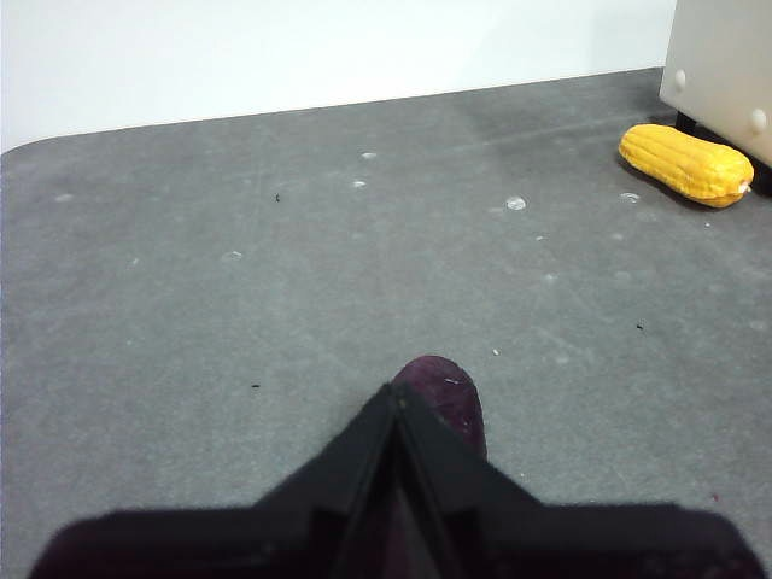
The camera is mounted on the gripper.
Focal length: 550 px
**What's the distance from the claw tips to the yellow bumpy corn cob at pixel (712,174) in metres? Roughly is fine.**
About 0.37 m.

